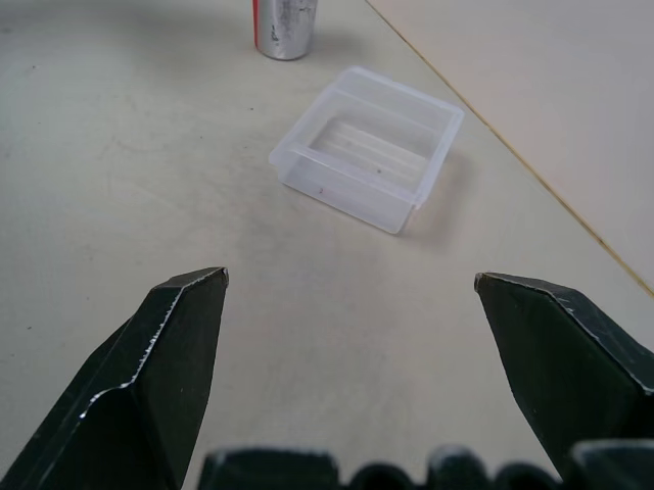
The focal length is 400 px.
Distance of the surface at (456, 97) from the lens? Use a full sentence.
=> In camera coordinates, the surface at (456, 97) has a depth of 36.2 cm.
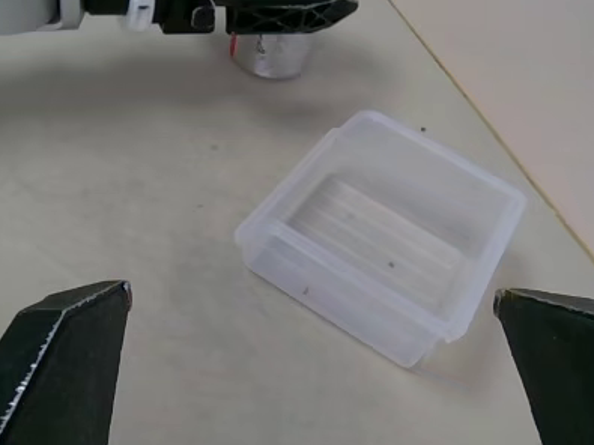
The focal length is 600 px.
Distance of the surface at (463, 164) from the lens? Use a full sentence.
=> In camera coordinates, the surface at (463, 164) has a depth of 32.4 cm.
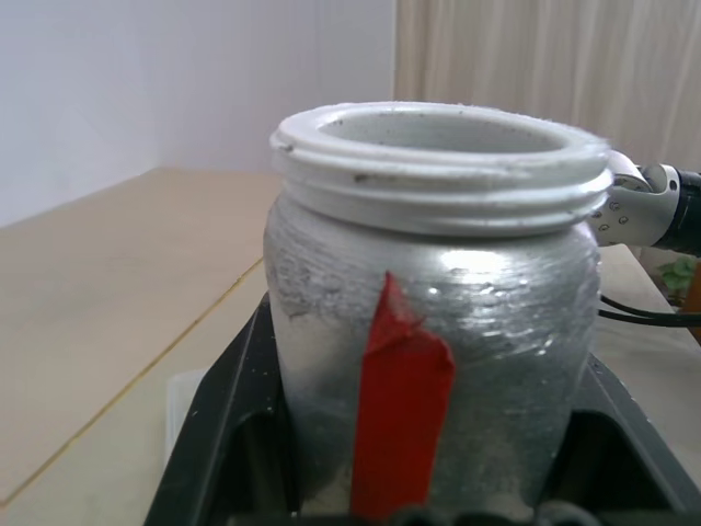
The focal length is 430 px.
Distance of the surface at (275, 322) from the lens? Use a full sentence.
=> In camera coordinates, the surface at (275, 322) has a depth of 6.1 cm.
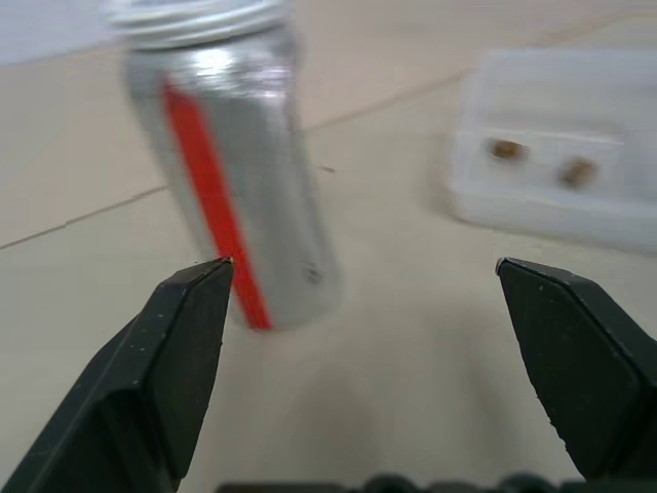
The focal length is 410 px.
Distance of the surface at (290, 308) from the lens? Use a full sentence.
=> In camera coordinates, the surface at (290, 308) has a depth of 14.8 cm.
